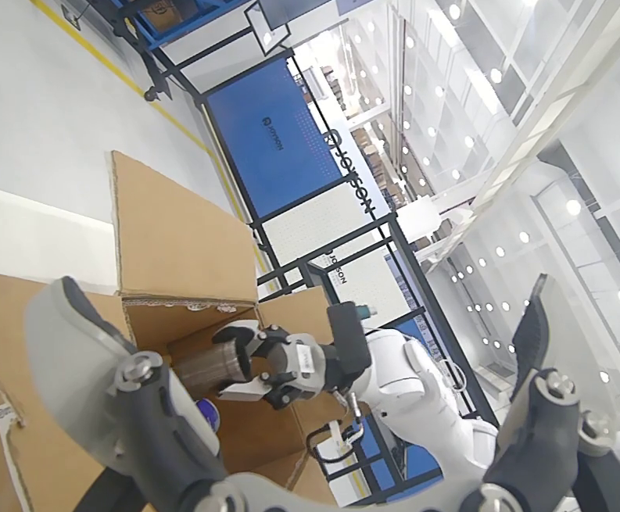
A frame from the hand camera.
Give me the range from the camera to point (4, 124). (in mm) 1346
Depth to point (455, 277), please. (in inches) 247.1
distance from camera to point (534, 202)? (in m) 5.930
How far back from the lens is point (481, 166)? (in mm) 5870
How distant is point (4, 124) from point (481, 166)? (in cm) 602.4
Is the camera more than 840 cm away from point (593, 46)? no
